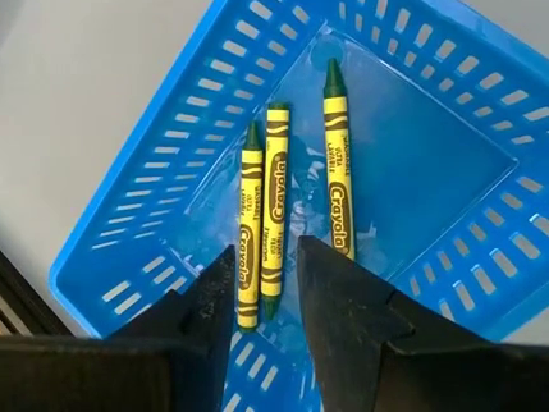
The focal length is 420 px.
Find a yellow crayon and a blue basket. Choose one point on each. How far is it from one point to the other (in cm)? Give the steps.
Yellow crayon: pixel (252, 150), depth: about 16.7 cm
Blue basket: pixel (488, 136), depth: about 13.9 cm
Gap across the image: about 7.8 cm
Depth gap = 16.7 - 13.9 = 2.8 cm
Distance = sqrt(gap across the image^2 + depth gap^2) = sqrt(7.8^2 + 2.8^2) = 8.3 cm
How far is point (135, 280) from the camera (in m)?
0.18
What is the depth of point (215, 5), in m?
0.12
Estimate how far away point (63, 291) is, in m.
0.15
